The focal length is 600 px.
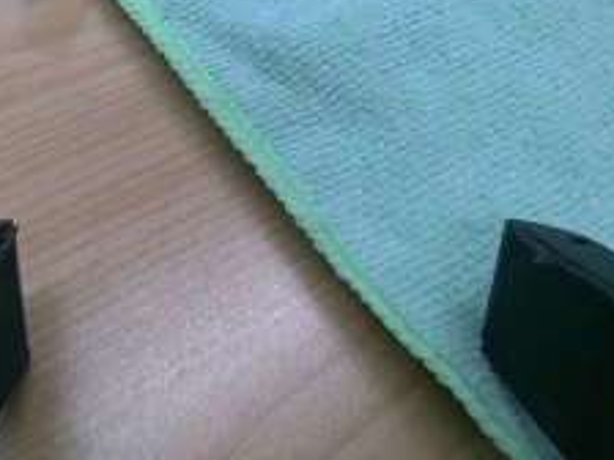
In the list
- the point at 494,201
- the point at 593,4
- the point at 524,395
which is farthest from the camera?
the point at 593,4

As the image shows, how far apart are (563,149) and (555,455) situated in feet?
0.187

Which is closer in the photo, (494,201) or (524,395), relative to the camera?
(524,395)

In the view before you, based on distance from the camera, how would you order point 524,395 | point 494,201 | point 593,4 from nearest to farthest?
point 524,395
point 494,201
point 593,4

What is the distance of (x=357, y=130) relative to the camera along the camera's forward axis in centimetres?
11.5

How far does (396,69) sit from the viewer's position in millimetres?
124

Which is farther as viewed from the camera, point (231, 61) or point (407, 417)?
point (231, 61)

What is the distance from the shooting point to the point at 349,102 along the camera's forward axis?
118 millimetres

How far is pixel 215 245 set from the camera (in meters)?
0.110

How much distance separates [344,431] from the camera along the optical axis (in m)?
0.097

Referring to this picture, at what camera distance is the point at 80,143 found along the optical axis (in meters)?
0.117

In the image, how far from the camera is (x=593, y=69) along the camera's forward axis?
0.132 meters

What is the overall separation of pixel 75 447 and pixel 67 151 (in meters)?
0.058

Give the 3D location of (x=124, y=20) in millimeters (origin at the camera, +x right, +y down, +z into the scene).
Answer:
(-41, -47, 132)

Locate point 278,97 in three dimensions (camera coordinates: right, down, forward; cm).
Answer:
(-0.6, -2.6, 11.7)

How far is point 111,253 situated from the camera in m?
0.106

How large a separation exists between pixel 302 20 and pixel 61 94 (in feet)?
0.174

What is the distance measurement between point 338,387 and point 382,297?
0.017m

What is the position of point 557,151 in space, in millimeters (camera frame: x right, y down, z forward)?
(46, -14, 119)

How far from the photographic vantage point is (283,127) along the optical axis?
11.3 cm

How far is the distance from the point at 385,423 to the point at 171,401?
3.5cm

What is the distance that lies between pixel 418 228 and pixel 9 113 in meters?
0.085

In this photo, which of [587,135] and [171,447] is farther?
[587,135]
